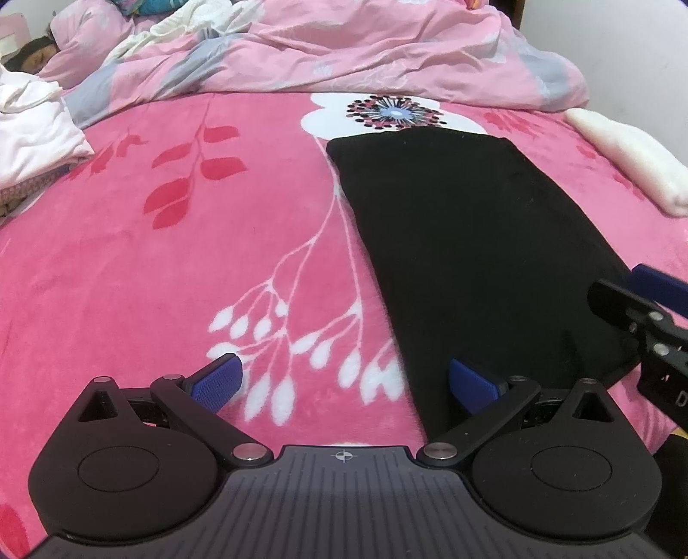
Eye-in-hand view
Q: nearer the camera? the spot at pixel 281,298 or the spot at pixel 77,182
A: the spot at pixel 281,298
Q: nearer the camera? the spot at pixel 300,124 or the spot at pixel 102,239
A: the spot at pixel 102,239
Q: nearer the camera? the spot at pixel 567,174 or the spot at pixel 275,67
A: the spot at pixel 567,174
